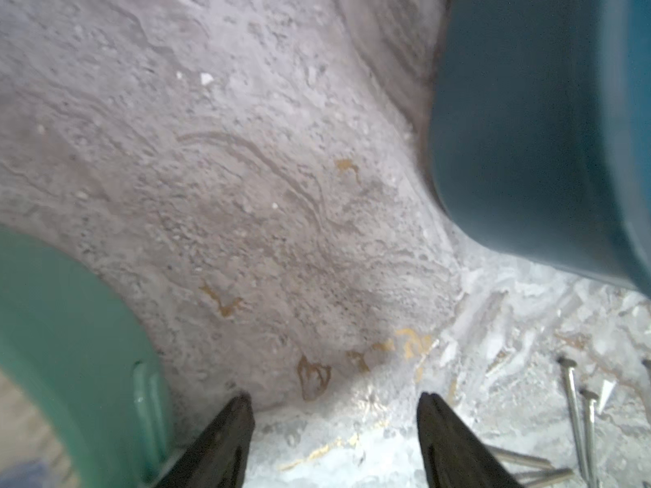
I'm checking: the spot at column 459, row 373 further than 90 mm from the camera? Yes
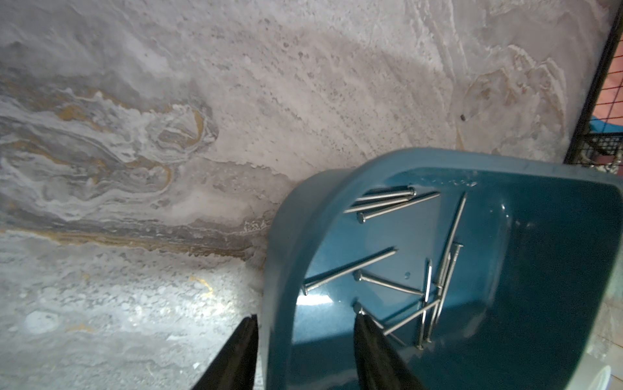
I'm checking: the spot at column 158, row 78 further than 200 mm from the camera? No
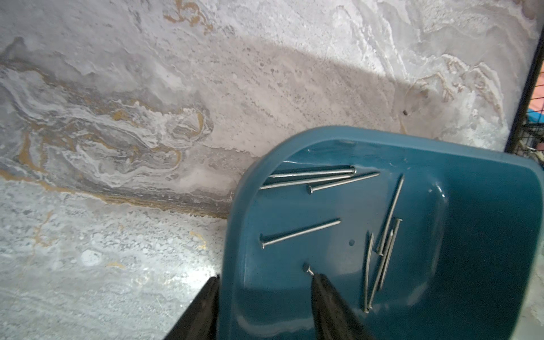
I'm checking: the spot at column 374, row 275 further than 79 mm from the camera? Yes
